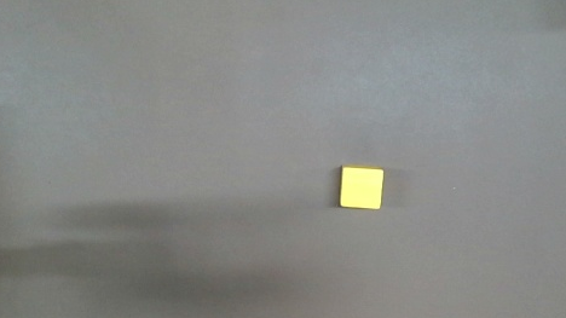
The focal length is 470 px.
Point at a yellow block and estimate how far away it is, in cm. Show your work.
Position in the image: (362, 181)
Endpoints: (341, 186), (382, 188)
Apparent size = √((382 - 341)² + (188 - 186)²) = 41 px
Physical size ≈ 5.1 cm
Depth = focal length · physical size / apparent size = 470 · 5.1 / 41 = 58.5 cm
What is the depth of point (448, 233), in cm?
63.4
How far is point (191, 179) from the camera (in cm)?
62.5
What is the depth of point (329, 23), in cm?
58.3
